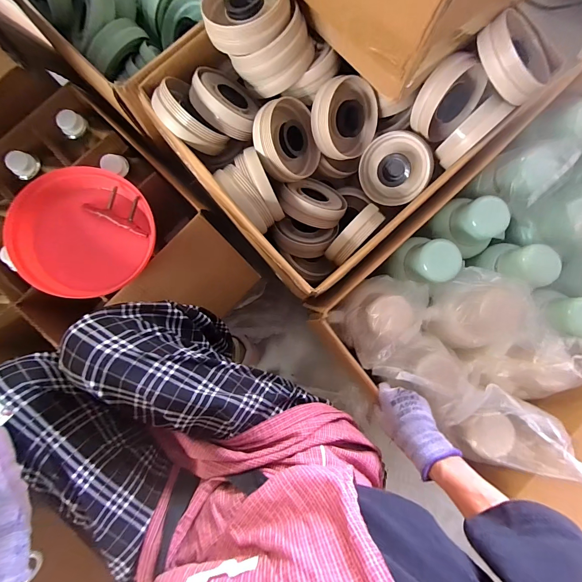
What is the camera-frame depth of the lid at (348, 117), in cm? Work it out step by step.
Opposite edges: (344, 75), (344, 160)
Actual size across the view ≈ 15.5 cm
Apparent size = 160 - 75 = 85 px
Focal length ≈ 320 px
Distance = focal length · actual size / apparent size = 320 · 15.5 / 85 = 58.4 cm
